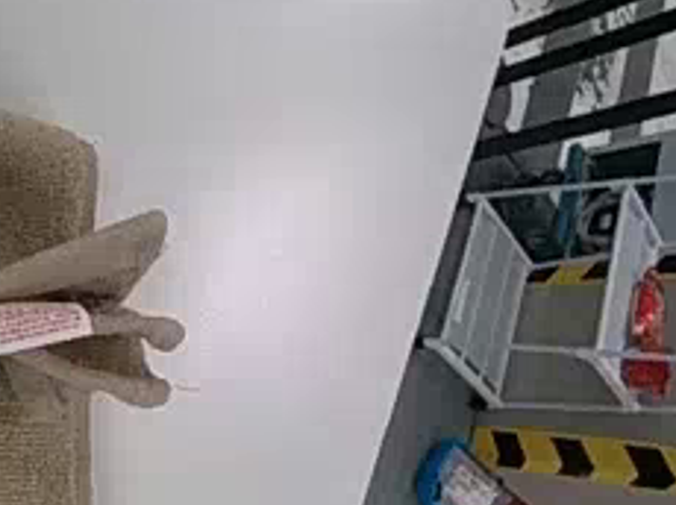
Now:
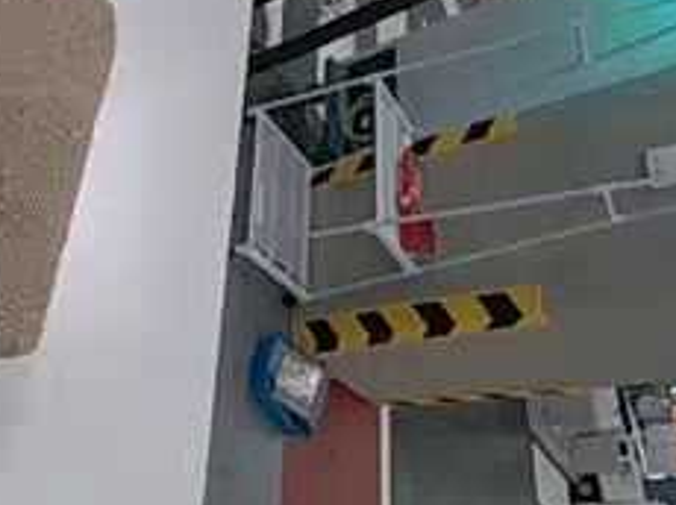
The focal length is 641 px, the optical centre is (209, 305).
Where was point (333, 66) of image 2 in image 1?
[578, 153]
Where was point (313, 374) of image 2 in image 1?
[487, 491]
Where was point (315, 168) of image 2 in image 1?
[534, 265]
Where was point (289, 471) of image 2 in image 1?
out of view
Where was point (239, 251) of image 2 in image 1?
[428, 344]
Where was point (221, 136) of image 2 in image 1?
[385, 370]
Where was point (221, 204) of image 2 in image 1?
[369, 446]
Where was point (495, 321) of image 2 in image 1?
out of view
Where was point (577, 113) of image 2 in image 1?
out of view
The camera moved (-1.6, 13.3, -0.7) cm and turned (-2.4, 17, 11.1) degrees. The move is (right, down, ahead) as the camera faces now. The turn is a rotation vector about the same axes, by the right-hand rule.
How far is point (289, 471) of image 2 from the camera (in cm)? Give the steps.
Same point in image 1: out of view, so can't triangulate
Depth ~ 211.8 cm
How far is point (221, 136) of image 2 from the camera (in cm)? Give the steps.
Same point in image 1: (385, 370)
Lens distortion: small
With the camera's turn undone = (385, 370) rotated by (2.4, -17, -11.1) degrees = (198, 325)
Shift in y = 325 - 136 = 189 px
Pixels from centre = 325 - 305 = 20 px
Depth = (focal length * move down - pixels from centre * move ahead) / shift = (641 * 13.3 - 20 * (-0.7)) / 189 = (8525.3 - (-14)) / 189 = 8539.3 / 189 = 45.2 cm
